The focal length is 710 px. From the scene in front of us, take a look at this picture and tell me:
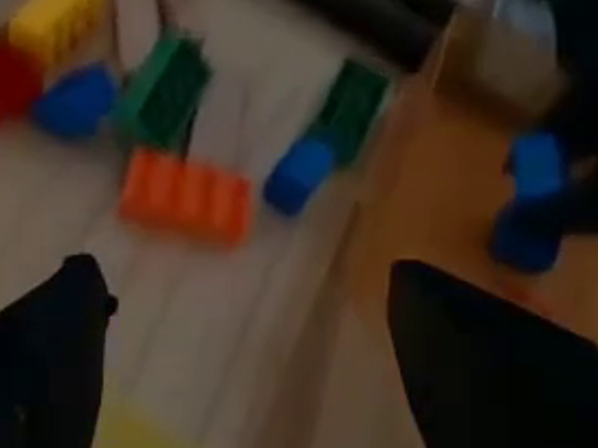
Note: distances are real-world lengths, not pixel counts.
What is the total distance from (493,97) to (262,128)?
0.530 feet

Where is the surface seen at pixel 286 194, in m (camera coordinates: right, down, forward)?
(-0.007, -0.016, 0.380)

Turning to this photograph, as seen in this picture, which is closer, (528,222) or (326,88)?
(528,222)

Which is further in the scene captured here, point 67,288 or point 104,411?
point 104,411

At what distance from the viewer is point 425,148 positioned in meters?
0.45

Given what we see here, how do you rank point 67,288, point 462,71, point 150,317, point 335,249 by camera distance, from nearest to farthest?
point 67,288 → point 150,317 → point 335,249 → point 462,71

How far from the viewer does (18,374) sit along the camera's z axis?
0.07 m

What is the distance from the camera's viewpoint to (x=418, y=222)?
42.4 centimetres

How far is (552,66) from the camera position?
1.471ft

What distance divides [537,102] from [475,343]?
41.6cm

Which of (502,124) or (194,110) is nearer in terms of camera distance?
(194,110)

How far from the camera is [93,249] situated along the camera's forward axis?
0.34 metres

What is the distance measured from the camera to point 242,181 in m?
0.36

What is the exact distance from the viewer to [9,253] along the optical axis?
31.9 cm

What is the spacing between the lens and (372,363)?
370 millimetres

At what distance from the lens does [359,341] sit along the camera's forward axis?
1.221 ft

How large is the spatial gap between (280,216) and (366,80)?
105 mm

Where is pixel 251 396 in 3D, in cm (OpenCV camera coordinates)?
(-2.3, 8.0, 33.6)

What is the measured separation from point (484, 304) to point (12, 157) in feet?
0.99

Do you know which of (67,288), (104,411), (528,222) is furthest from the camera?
(528,222)

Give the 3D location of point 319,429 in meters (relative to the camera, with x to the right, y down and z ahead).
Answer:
(0.008, 0.095, 0.343)

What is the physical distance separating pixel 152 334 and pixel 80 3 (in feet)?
0.60

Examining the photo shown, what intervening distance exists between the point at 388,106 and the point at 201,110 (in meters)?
0.13
